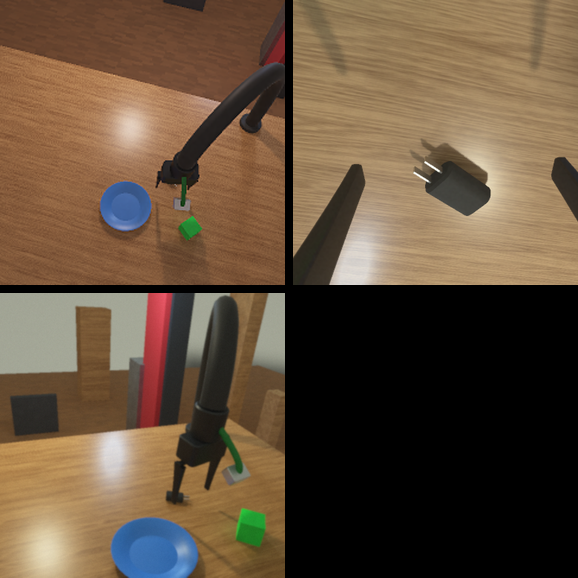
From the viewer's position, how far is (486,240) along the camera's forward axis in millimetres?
251

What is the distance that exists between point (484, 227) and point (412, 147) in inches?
4.39

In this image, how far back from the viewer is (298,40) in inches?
5.83

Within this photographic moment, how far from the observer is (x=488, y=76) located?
0.159m

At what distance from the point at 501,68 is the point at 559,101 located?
0.153 ft

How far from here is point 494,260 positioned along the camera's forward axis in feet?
0.886

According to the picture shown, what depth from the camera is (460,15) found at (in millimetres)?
140

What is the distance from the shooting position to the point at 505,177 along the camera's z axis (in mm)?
205

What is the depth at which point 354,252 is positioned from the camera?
26.3cm

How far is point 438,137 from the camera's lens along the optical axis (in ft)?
0.605

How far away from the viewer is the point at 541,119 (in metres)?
0.175

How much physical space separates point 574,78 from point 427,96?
9.4cm

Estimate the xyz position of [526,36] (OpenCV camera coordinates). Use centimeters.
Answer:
(5.2, -6.0, 14.5)

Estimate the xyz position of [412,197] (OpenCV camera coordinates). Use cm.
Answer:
(-2.0, 4.7, 21.8)

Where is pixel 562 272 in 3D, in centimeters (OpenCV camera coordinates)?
(14.2, 14.5, 28.3)

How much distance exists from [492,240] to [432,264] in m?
0.072
